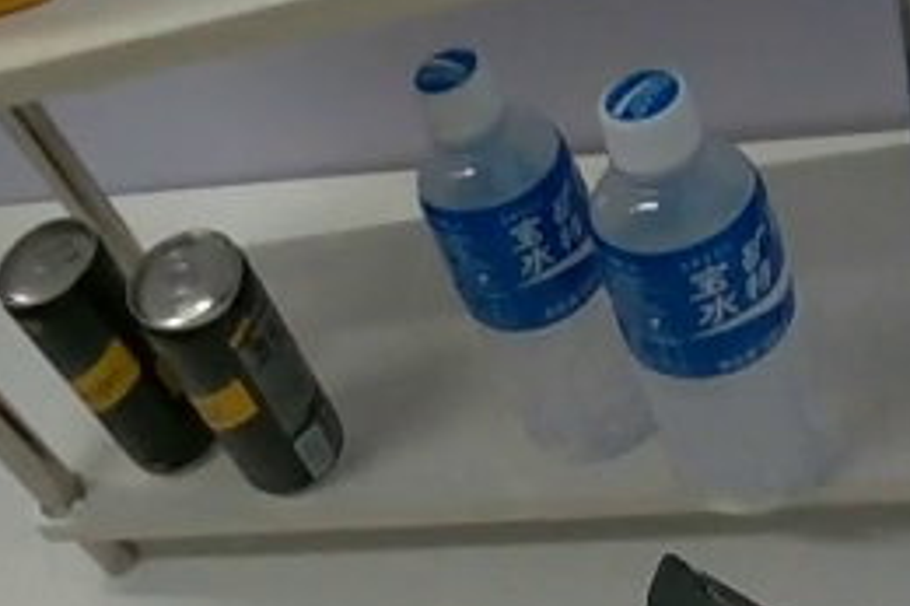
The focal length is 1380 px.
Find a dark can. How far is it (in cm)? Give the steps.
Position in the image: (208, 310)
Edges: (190, 394), (284, 334)
Span in pixels = √((284 - 190)² + (394 - 334)²) = 112 px
Real span ≈ 5.0 cm
Distance from the camera = focal length · real span / span in pixels = 1380 · 5.0 / 112 = 61.6 cm
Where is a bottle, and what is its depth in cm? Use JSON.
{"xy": [502, 187], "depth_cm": 51.8}
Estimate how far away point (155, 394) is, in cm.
68.7
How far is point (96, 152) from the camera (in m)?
1.018
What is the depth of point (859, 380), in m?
0.595
